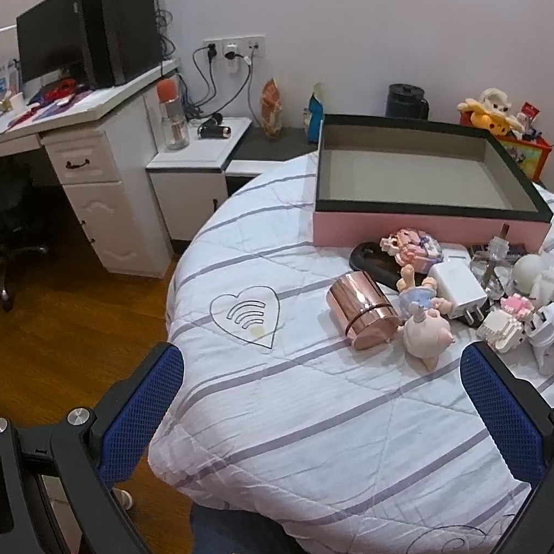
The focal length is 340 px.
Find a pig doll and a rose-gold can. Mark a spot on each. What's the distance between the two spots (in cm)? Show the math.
Pig doll: at (425, 334), depth ≈ 24.8 cm
Rose-gold can: at (363, 309), depth ≈ 26.0 cm
Gap across the image ≈ 5.2 cm
Depth gap = 26.0 - 24.8 = 1.2 cm
Total distance = √(gap across the image² + depth gap²) = √(5.2² + 1.2²) = 5.3 cm
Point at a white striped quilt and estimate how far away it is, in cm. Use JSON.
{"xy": [327, 413], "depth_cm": 23.2}
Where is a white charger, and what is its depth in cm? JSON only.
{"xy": [458, 285], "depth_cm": 28.8}
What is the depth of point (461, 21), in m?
0.93
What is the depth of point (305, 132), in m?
1.20
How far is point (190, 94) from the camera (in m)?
1.23
